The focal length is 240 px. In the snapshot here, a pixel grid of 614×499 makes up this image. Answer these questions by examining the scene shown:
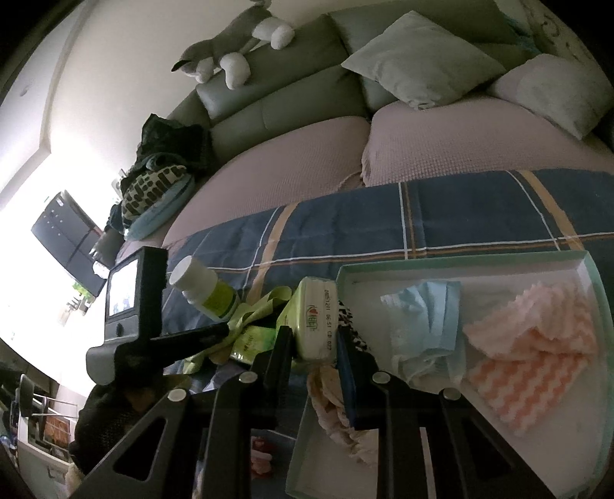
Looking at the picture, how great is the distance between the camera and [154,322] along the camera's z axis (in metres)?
0.147

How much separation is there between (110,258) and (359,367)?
170.0cm

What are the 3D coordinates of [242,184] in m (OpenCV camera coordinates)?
(-0.204, -0.255, 0.642)

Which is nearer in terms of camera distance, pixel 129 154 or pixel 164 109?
pixel 164 109

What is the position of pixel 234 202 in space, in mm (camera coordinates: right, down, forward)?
(-206, -182, 590)

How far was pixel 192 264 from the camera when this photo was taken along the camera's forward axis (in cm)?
27.7

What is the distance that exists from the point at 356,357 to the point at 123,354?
0.146 metres

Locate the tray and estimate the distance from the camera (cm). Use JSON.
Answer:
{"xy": [461, 261], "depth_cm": 19.6}

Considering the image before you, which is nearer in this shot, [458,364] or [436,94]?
[458,364]

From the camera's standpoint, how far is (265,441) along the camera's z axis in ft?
0.608

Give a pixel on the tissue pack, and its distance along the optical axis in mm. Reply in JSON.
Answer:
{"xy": [316, 321], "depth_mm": 121}

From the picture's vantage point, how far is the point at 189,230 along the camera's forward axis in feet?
2.190

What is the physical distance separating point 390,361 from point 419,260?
0.321ft

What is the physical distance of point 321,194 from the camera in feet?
1.495

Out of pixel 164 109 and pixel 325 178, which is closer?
pixel 325 178

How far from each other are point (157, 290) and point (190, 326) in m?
0.224

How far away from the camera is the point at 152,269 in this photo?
0.160 m

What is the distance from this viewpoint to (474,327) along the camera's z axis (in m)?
0.155

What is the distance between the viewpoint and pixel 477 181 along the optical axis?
0.270 meters
